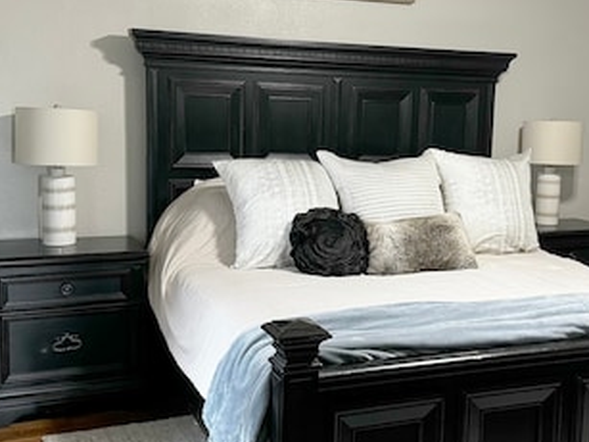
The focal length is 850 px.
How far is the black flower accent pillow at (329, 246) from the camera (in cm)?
348.0
